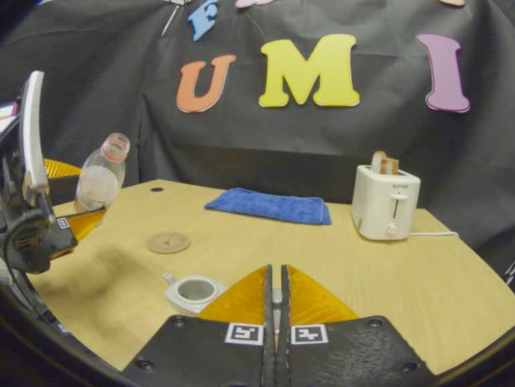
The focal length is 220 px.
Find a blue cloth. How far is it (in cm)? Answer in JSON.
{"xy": [271, 205], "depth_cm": 65.7}
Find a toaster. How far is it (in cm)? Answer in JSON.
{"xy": [386, 202], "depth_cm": 42.3}
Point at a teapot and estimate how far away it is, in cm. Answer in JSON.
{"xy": [195, 292], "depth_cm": 20.9}
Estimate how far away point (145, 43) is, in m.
0.985
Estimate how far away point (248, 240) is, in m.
0.457
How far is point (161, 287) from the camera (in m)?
0.263
